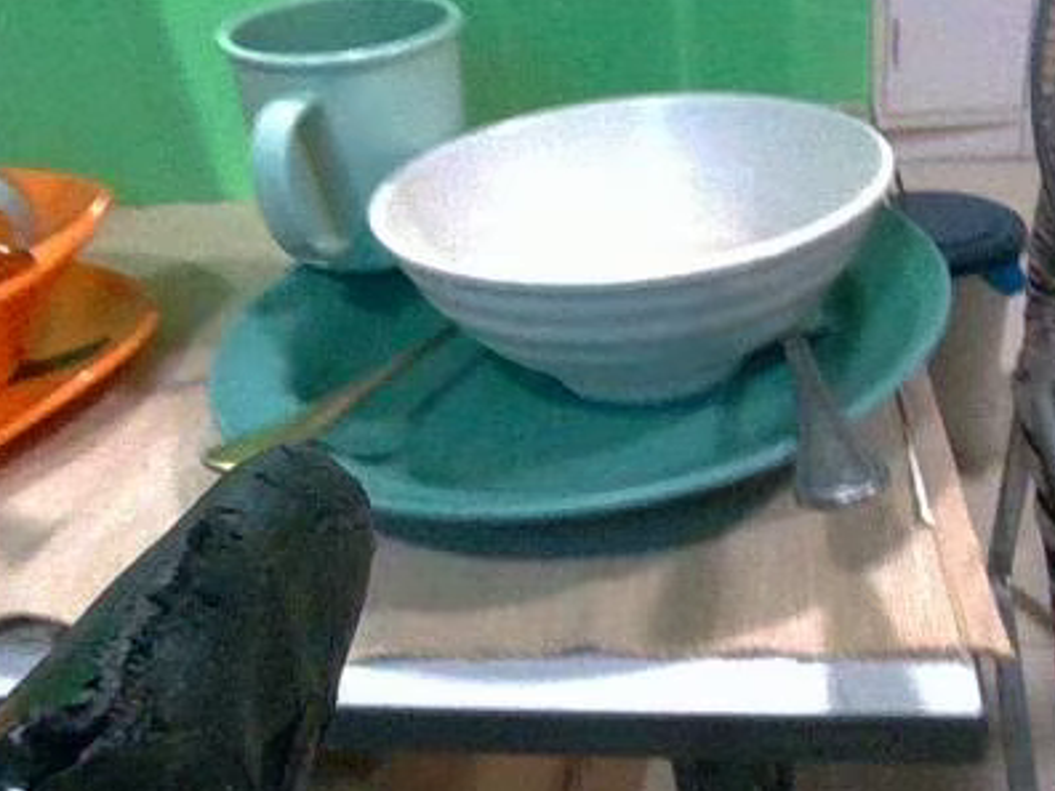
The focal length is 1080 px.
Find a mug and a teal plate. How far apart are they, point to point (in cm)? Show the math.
Mug: at (347, 75), depth ≈ 32.7 cm
Teal plate: at (472, 438), depth ≈ 31.4 cm
Difference across the image ≈ 11.7 cm
Depth difference = 32.7 − 31.4 = 1.3 cm
Straight-line distance = √(difference across the image² + depth difference²) = √(11.7² + 1.3²) = 11.8 cm
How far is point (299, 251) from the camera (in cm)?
35.1
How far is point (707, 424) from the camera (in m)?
0.298
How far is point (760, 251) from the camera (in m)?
0.245
